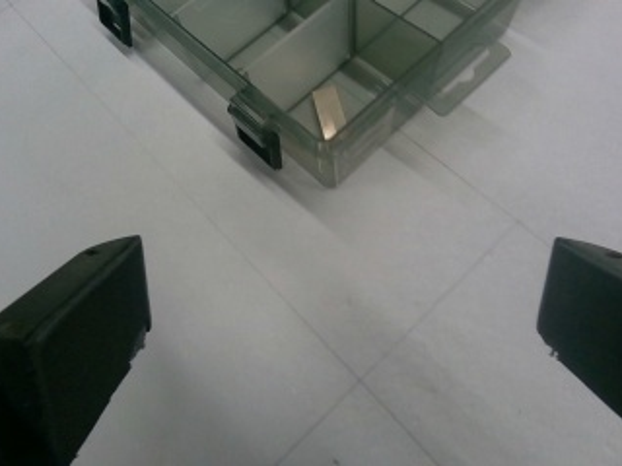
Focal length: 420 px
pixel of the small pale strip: x=327, y=109
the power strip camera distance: Can't see any power strip
